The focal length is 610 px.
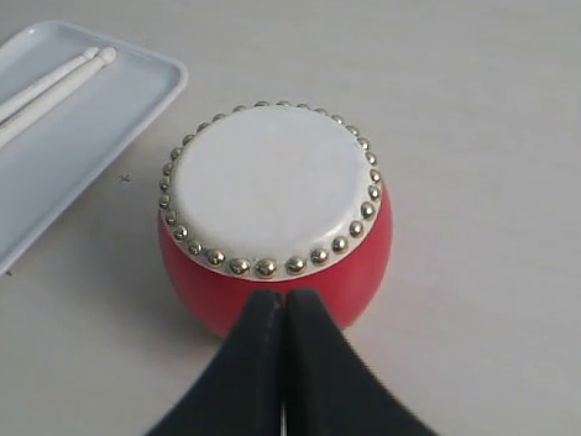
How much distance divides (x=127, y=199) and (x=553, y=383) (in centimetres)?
30.8

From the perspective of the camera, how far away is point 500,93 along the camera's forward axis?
1.649 feet

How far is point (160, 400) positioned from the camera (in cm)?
36.8

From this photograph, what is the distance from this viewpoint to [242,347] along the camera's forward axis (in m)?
0.094

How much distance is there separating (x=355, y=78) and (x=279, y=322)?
45.0 centimetres

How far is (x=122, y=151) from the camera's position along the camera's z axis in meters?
0.486

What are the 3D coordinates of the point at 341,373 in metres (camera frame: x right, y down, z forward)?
(0.007, 0.021, 0.087)

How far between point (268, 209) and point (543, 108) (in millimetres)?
287

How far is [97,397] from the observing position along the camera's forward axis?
371mm

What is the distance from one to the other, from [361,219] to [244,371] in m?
0.234

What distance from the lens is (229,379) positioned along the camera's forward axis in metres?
0.085

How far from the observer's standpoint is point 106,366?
15.04 inches

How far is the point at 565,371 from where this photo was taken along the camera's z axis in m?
0.365

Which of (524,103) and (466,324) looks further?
(524,103)

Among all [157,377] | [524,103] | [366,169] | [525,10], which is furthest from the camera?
[525,10]

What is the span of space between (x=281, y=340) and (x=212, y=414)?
23 millimetres

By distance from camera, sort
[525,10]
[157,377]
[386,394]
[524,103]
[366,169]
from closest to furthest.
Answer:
[386,394]
[366,169]
[157,377]
[524,103]
[525,10]

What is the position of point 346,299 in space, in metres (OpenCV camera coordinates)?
(0.030, 0.044, 0.333)

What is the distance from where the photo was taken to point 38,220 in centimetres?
44.8

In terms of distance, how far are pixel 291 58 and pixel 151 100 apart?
13.2 centimetres

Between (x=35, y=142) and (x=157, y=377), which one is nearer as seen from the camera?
(x=157, y=377)

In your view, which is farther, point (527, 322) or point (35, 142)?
point (35, 142)

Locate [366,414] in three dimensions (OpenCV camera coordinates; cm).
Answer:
(0.9, 2.4, 7.8)
